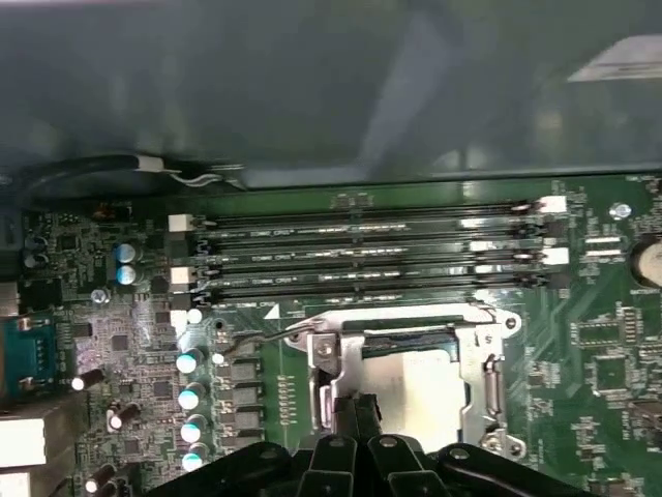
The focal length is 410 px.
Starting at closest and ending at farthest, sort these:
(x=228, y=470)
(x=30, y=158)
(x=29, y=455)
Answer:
(x=228, y=470) → (x=30, y=158) → (x=29, y=455)

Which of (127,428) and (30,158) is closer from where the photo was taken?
(30,158)

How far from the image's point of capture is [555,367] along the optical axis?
18.0 centimetres

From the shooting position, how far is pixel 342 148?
126 millimetres

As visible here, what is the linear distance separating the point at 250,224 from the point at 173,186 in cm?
3.4

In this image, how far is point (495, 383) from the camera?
173 mm

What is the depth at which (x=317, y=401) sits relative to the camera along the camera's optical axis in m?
0.173

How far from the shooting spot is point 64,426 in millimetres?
159

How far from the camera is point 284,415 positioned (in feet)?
0.579

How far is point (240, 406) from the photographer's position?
6.84 inches

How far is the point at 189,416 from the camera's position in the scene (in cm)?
17.5

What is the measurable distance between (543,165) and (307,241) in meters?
0.100

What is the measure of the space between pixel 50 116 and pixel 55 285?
0.358ft

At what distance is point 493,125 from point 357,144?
3.8cm

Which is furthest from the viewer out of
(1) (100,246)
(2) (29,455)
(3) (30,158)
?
(1) (100,246)

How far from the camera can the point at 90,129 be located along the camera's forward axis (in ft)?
0.321

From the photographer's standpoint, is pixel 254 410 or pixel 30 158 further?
pixel 254 410

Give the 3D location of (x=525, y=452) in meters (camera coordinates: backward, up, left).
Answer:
(-0.180, -0.089, -0.087)

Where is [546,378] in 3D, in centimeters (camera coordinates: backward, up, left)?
(-18.0, -5.5, -9.6)

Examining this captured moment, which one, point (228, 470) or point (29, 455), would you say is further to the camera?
point (29, 455)

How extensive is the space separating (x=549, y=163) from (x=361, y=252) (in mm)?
82

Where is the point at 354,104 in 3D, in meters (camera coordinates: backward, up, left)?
(-0.089, 0.032, -0.006)
